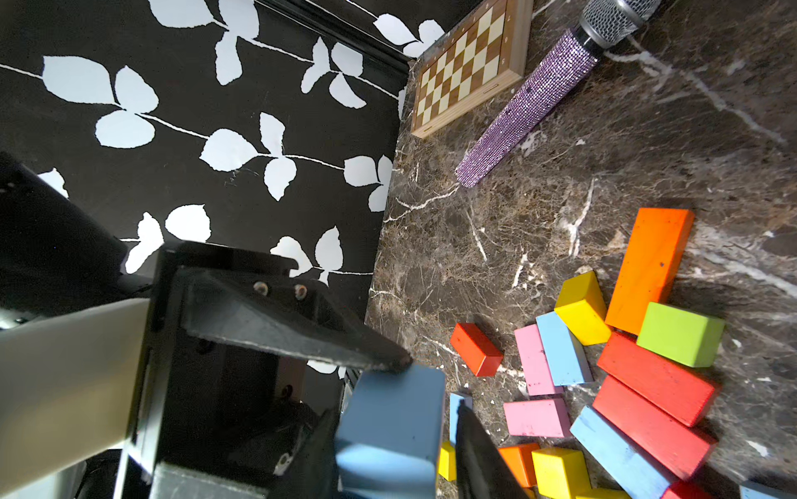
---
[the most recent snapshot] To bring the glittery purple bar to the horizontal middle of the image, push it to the left.
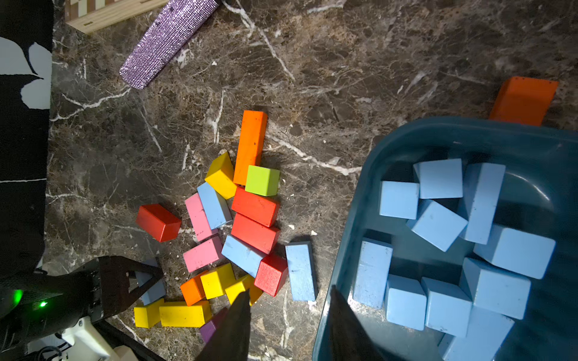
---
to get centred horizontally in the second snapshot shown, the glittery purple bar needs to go right.
